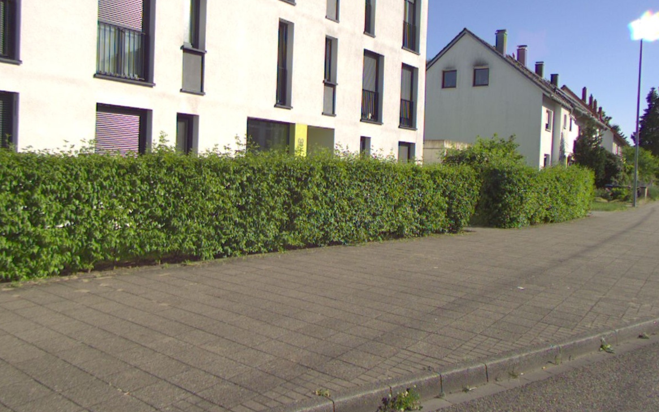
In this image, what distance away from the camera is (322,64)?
1684 centimetres

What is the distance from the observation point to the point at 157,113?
469 inches

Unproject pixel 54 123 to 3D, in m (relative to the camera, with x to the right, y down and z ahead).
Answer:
(-5.15, -1.47, 9.92)

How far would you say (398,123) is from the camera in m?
21.0

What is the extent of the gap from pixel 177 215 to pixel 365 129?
1238 cm

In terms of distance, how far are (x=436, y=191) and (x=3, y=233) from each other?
344 inches

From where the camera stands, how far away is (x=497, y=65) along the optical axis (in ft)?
124

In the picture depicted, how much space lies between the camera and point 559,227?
49.8 ft

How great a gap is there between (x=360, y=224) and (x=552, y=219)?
9.32 meters

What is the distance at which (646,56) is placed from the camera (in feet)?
97.9

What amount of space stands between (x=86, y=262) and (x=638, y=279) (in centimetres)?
738

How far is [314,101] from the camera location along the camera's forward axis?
16666mm

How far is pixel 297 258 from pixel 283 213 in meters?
1.05

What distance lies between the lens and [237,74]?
45.5 ft

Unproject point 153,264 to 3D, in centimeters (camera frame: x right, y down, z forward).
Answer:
(-228, 74, 710)

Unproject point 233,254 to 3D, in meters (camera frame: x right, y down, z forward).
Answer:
(-1.45, 0.70, 8.37)

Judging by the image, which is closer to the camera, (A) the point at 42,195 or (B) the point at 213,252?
(A) the point at 42,195

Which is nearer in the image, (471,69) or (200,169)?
(200,169)

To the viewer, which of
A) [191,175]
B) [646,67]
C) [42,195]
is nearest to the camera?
[42,195]

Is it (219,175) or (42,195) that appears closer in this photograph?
(42,195)

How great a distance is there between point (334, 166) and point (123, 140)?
4807 millimetres

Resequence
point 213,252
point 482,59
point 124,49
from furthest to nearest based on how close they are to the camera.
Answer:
point 482,59, point 124,49, point 213,252

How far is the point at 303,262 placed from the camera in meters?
7.85
